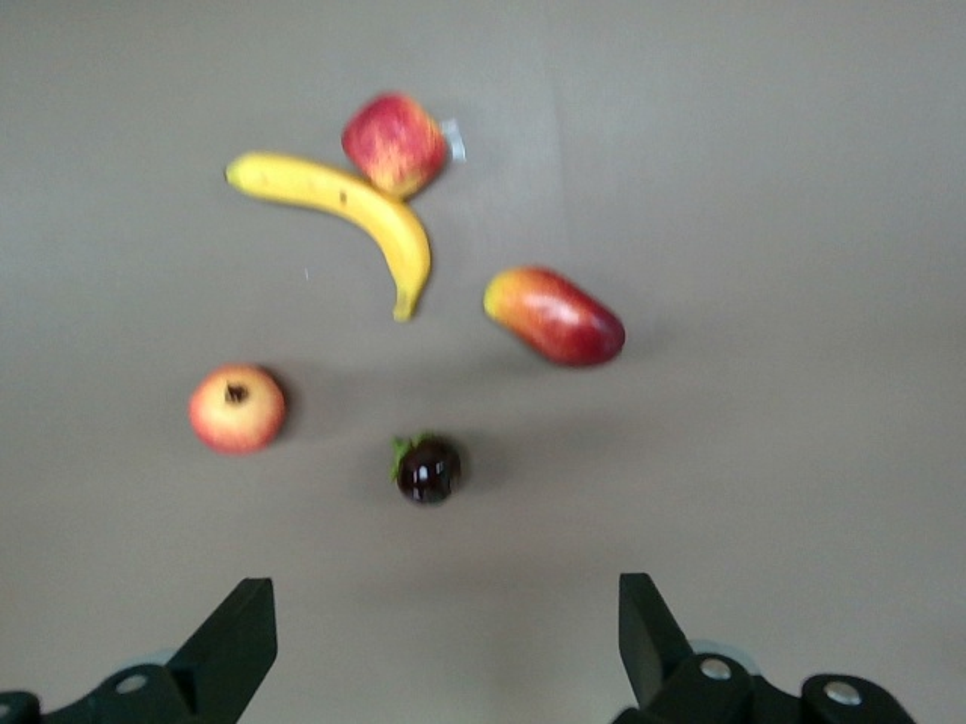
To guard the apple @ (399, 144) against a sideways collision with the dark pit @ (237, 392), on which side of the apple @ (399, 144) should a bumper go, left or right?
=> left
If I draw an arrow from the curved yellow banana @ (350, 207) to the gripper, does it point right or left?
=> right
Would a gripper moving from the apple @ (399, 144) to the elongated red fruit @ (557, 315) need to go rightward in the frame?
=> yes
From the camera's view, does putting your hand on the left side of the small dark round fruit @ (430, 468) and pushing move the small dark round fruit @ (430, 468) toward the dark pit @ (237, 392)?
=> no
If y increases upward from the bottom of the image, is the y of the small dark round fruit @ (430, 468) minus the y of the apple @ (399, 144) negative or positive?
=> negative
